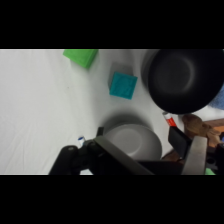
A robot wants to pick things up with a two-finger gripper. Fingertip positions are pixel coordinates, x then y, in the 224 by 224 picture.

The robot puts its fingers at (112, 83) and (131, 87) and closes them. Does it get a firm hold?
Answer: No

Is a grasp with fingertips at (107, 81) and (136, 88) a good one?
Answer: Yes

